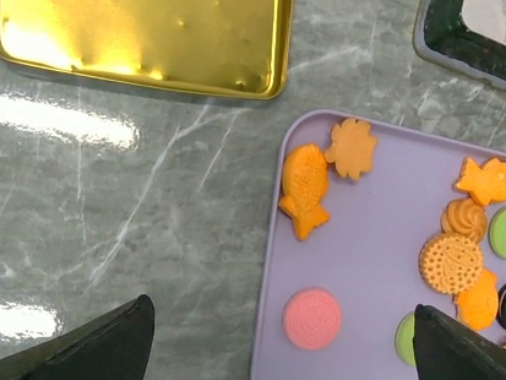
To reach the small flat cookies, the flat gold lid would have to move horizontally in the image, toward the right.
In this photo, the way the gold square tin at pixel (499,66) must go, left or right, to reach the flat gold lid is left.
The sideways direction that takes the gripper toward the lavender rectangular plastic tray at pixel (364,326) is right.
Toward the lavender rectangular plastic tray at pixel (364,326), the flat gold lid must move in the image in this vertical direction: down.
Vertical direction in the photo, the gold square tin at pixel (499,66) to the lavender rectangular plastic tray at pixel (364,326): down.
